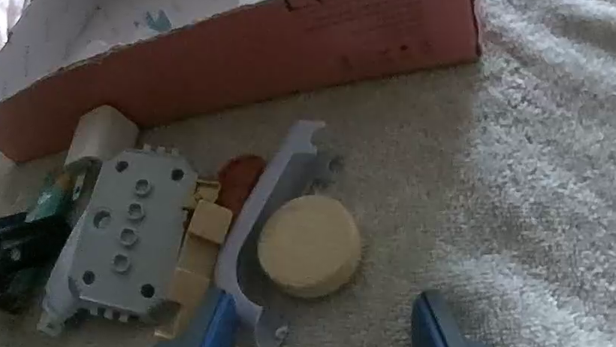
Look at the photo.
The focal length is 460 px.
- To pick up the tan disc near [311, 237], how wide is it across? Report lengths in cm.
- about 3.0 cm
- What's the depth of the tan disc near [311, 237] in this frame? Report lengths in cm.
- about 13.6 cm
- what depth is the curved grey bracket near [294, 165] at
Report lengths in cm.
- about 15.2 cm
